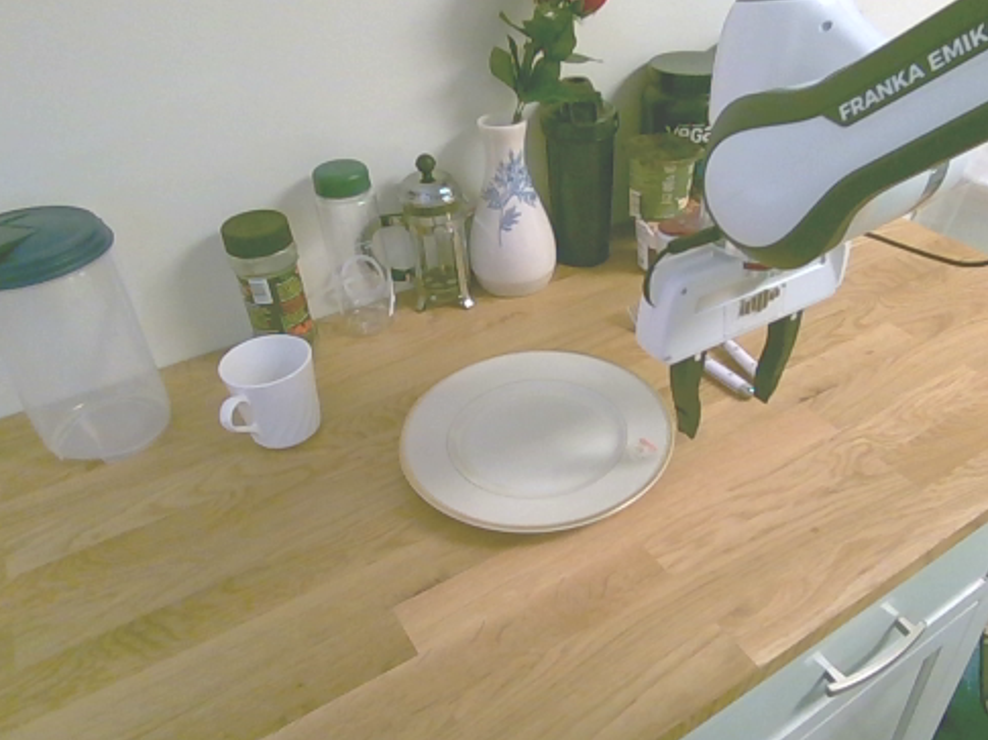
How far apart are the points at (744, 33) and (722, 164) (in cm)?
12.0
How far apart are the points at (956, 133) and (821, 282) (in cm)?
31.3
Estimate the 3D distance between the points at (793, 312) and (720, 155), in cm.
26.5
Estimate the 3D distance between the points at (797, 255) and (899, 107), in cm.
9.8
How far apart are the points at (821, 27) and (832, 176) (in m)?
0.14
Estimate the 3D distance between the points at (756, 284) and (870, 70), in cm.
26.0
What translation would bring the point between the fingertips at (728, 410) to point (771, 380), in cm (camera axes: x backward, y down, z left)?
0.2, -2.8, -3.8
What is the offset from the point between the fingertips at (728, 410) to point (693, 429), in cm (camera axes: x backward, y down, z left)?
3.1, 1.5, 3.6
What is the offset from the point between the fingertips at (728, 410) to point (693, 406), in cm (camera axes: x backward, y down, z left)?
5.0, -0.5, 3.8
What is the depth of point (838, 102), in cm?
39.4
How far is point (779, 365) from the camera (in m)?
0.71
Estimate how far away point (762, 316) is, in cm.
65.1
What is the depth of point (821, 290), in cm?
67.8
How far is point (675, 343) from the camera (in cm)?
60.7
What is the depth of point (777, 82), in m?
0.51
